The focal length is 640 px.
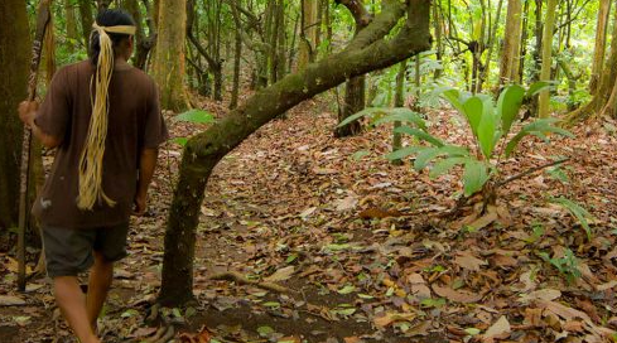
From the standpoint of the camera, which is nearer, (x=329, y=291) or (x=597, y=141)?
(x=329, y=291)

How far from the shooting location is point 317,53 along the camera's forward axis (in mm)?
13477

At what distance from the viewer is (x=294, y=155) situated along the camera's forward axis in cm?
863

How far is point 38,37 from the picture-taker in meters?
3.80

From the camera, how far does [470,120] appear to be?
5026mm

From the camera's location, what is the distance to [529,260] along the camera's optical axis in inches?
169

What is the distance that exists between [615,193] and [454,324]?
274 cm

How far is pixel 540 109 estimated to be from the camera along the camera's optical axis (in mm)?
7575

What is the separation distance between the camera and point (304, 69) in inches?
139

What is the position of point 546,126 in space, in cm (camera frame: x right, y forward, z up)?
(180, 470, 34)

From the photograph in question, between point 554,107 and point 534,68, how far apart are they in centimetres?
143

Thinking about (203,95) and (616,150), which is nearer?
(616,150)

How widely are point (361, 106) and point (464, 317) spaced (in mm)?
5771

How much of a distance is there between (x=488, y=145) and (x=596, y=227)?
101cm

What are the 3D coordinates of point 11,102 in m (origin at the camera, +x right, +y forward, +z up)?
(-2.11, 4.82, 0.50)

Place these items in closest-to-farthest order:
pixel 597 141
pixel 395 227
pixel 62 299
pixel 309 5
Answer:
pixel 62 299 → pixel 395 227 → pixel 597 141 → pixel 309 5

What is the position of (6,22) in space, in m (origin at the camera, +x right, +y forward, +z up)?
(-2.10, 4.68, 1.05)

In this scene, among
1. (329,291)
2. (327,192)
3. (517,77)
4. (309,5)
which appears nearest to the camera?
(329,291)

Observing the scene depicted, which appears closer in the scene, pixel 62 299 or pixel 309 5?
pixel 62 299

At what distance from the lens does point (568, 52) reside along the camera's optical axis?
13.6 metres

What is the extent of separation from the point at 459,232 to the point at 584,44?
773 inches

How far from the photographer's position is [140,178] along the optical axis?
344 centimetres

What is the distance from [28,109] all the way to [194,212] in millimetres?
992
